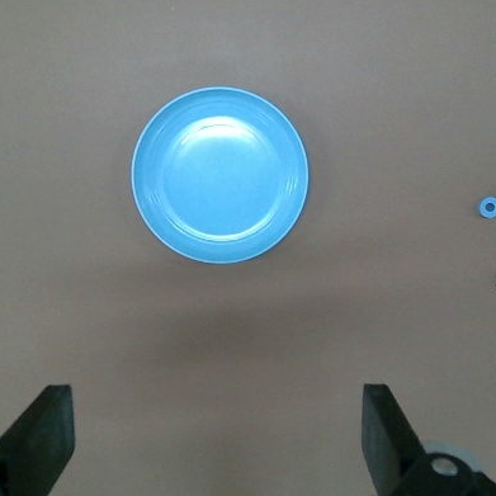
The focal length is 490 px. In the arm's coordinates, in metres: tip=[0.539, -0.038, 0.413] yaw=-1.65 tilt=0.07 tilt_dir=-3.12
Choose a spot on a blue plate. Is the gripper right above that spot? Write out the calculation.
Blue plate: pixel (218, 169)
Where the gripper would land: (238, 206)
Gap right in the picture ≈ -0.023 m
Gap up in the picture ≈ 0.044 m
Picture right, in the arm's axes = (cos(yaw), sin(yaw)) = (cos(-1.65), sin(-1.65)) = (-0.079, -0.997)
Picture up, in the arm's axes = (-sin(yaw), cos(yaw)) = (0.997, -0.079)
Move = gap right × picture right + gap up × picture up = -0.023 × (-0.079, -0.997) + 0.044 × (0.997, -0.079) = (0.046, 0.019) m
New position = tip + move = (0.539, -0.038) + (0.046, 0.019) = (0.585, -0.019) m
Length of the move = √(0.046² + 0.019²) = 0.050 m
Lined up (within 0.02 m)? 0.050 ≥ 0.02, so no
